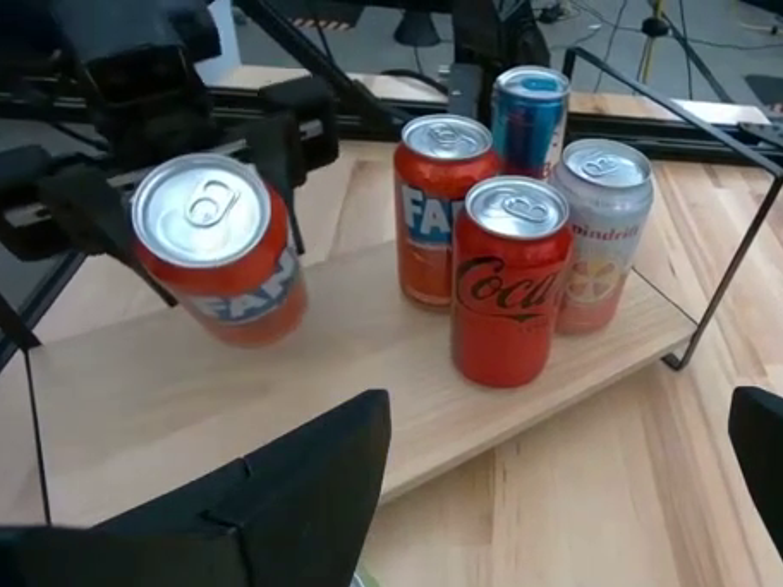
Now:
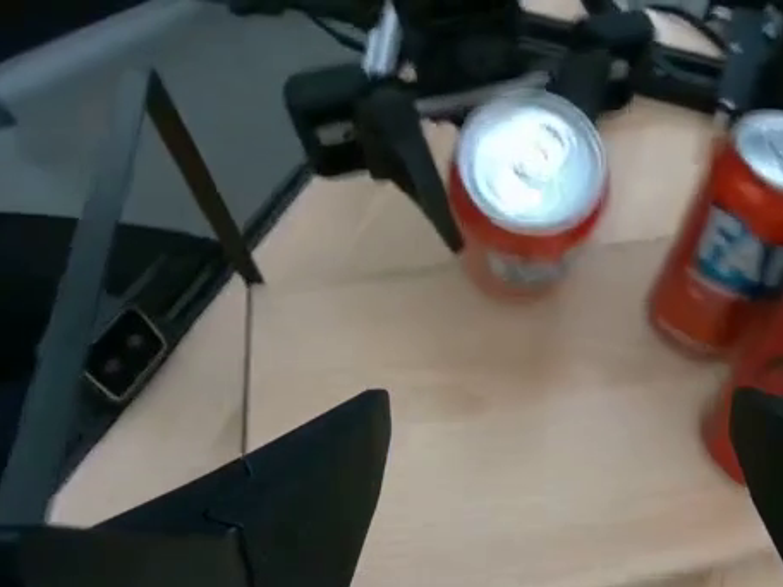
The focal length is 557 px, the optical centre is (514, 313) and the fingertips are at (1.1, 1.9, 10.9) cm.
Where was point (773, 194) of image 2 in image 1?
[435, 165]
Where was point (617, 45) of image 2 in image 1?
[301, 108]
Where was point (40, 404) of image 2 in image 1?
out of view
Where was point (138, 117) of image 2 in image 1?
out of view
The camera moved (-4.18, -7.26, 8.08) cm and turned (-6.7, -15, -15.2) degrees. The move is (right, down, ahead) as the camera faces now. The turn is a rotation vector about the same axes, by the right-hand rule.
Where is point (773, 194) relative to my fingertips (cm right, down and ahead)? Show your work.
Match in image 1: (435, 165)
Lens distortion: small
Corrected for the turn = (435, 165) rotated by (6.7, 15, 15.2) degrees = (633, 95)
Disparity in x = 633 - 773 = -140 px
Pixels from centre = 633 - 514 = 119 px
Depth = (focal length * move right - pixels from centre * move ahead) / disparity = (557 * (-4.18) - 119 * 8.08) / (-140) = (-2328.26 - 961.52) / (-140) = -3289.78 / (-140) = 23.5 cm
Right of the camera = (x - centre x) * depth / focal length = (773 - 514) * 23.5 / 557 = 10.9 cm
Down from the camera = (y - centre y) * depth / focal length = (194 - 313) * 23.5 / 557 = -5.0 cm
From the fingertips = (right, down, depth) - fingertips = (10.9, -5.0, 23.5) - (1.1, 1.9, 10.9) = (9.8, -6.9, 12.6) cm
If I closed now, would that point be between the fingertips? no
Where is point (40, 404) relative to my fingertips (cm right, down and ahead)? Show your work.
Match in image 1: out of view, so can't triangulate
Estimated depth ≈ 12.7 cm
Right of the camera ≈ -11.0 cm
Down from the camera ≈ 2.1 cm
From the fingertips = (right, down, depth) - fingertips = (-11.0, 2.1, 12.7) - (1.1, 1.9, 10.9) = (-12.1, 0.2, 1.8) cm
If I closed now, would that point be between the fingertips? no
